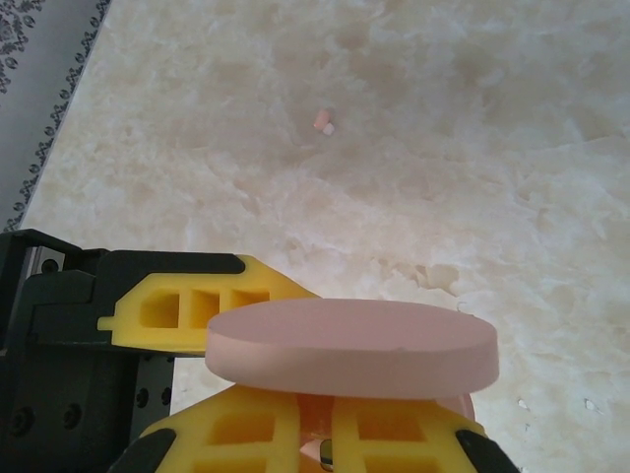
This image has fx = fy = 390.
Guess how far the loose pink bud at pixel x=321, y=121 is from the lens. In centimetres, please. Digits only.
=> 41.9
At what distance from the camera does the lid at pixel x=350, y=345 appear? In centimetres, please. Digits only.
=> 6.5
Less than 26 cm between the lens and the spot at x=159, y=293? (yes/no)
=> Yes
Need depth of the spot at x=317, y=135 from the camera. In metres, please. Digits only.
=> 0.419
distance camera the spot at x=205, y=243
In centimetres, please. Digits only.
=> 43.3
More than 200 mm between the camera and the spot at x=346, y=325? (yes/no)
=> No
